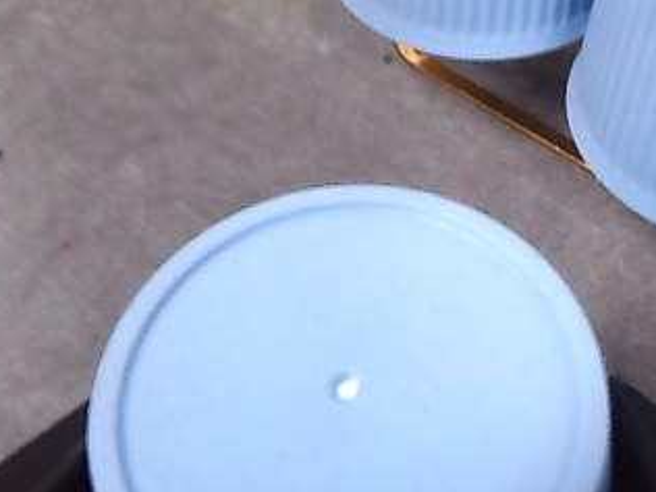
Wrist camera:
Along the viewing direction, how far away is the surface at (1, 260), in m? 0.263 m
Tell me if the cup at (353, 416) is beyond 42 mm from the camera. yes
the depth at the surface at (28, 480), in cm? 9.8 cm
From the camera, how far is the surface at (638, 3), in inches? 6.8 in
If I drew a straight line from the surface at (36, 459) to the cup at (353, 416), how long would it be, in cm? 3.5 cm
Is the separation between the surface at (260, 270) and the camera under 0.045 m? no
